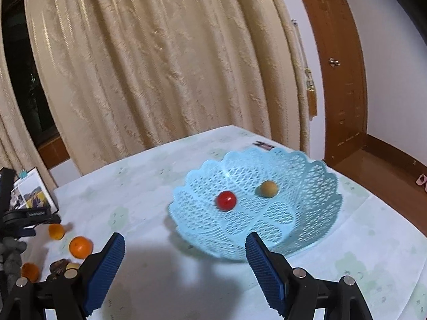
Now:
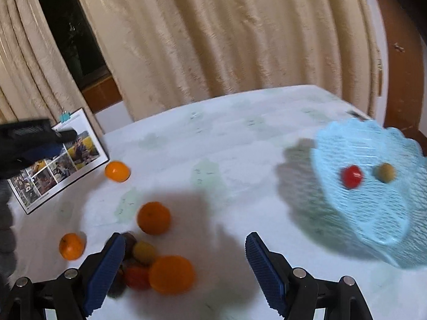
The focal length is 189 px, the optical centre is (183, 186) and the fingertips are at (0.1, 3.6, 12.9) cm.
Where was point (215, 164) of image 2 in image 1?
[126, 208]
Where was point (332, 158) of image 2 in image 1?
[210, 190]
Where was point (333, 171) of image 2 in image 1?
[209, 199]
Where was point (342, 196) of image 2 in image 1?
[215, 218]
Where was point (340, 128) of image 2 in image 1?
[218, 163]
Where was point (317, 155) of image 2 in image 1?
[185, 190]
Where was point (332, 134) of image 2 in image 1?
[208, 170]
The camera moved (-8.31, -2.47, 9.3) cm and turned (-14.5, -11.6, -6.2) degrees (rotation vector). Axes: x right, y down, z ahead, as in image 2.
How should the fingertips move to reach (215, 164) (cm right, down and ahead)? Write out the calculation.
Match in image 1: (126, 208)
Lens distortion: small
Corrected for the turn = (126, 208) rotated by (14.5, 11.6, 6.2) degrees = (166, 156)
Shift in x = 166 - 215 = -49 px
Pixels from centre = 166 - 183 = -17 px
Depth = (focal length * move right - pixels from centre * move ahead) / shift = (189 * (-8.31) - (-17) * 9.3) / (-49) = (-1570.59 - (-158.1)) / (-49) = -1412.49 / (-49) = 28.8 cm
Right of the camera = (x - centre x) * depth / focal length = (215 - 183) * 28.8 / 189 = 4.9 cm
Down from the camera = (y - centre y) * depth / focal length = (164 - 186) * 28.8 / 189 = -3.4 cm
Offset = (right, down, depth) - fingertips = (4.9, -3.4, 28.8) - (0.1, 3.6, 12.9) = (4.8, -7.0, 15.9) cm
Between the fingers? no
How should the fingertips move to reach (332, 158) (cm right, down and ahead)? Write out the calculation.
Match in image 1: (210, 190)
Lens distortion: too large to triangulate
Depth by eye: about 17.3 cm
Right of the camera: about 18.0 cm
Down from the camera: about -3.3 cm
Offset = (right, down, depth) - fingertips = (18.0, -3.3, 17.3) - (0.1, 3.6, 12.9) = (17.9, -6.9, 4.4) cm
Between the fingers? no
